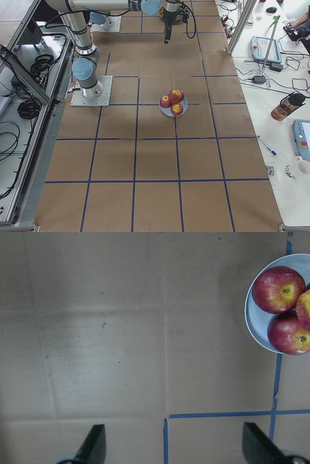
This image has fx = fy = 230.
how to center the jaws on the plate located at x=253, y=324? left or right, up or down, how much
17.6 centimetres to the right, 7.2 centimetres up
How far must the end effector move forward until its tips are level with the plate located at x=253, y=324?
about 28.9 centimetres
